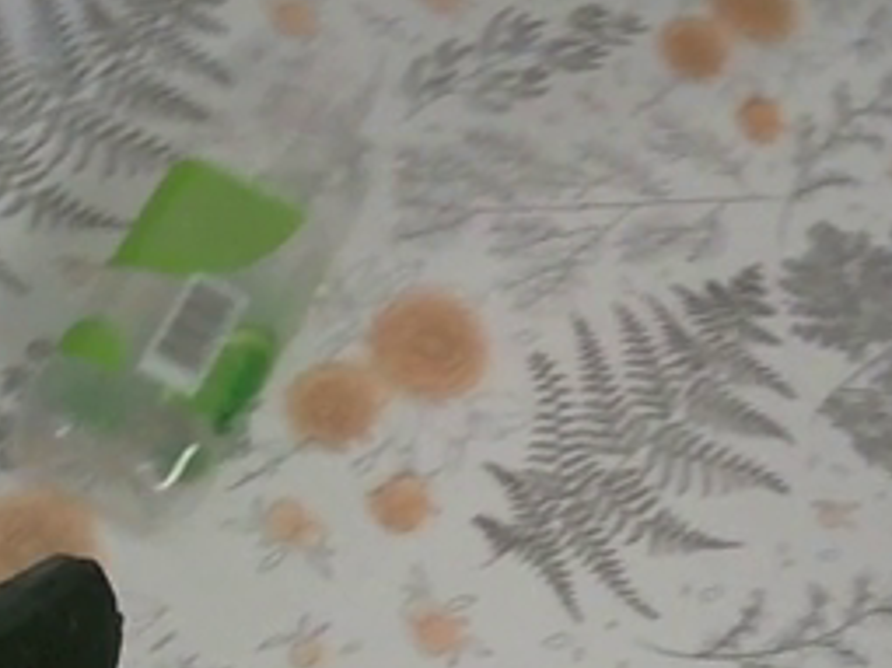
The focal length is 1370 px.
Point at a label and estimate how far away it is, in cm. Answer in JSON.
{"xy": [208, 306], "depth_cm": 38.5}
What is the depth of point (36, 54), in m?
0.454
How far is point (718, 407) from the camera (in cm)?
50.0
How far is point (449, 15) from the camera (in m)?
0.513
